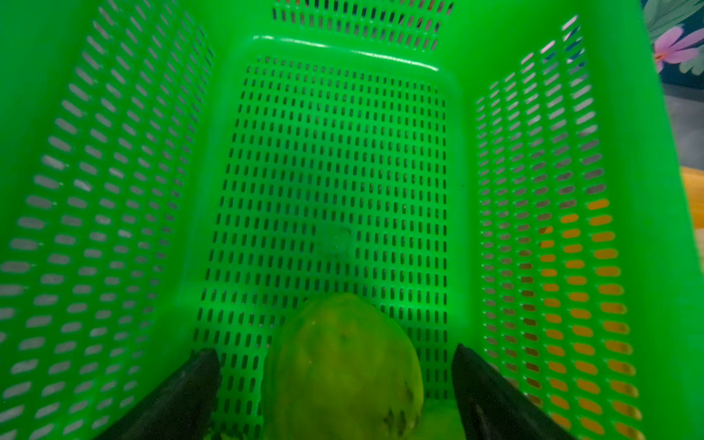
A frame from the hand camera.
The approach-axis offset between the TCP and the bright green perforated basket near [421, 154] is 148 millimetres.
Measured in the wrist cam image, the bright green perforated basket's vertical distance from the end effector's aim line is 41 millimetres up.
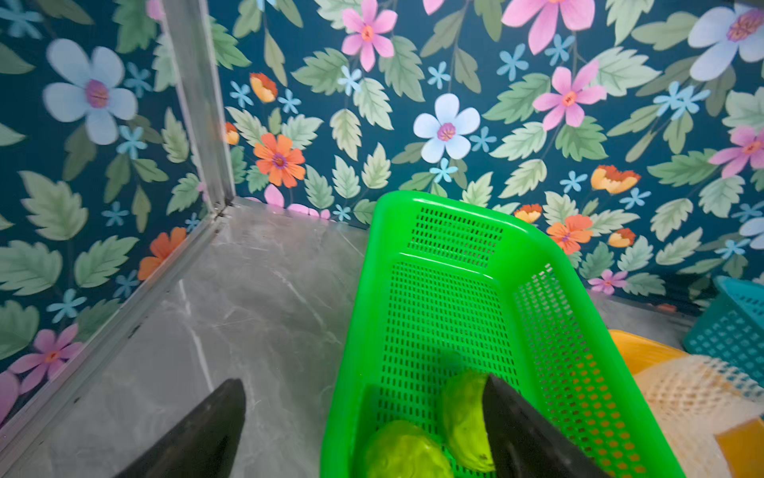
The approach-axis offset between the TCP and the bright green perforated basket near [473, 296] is 263 millimetres.
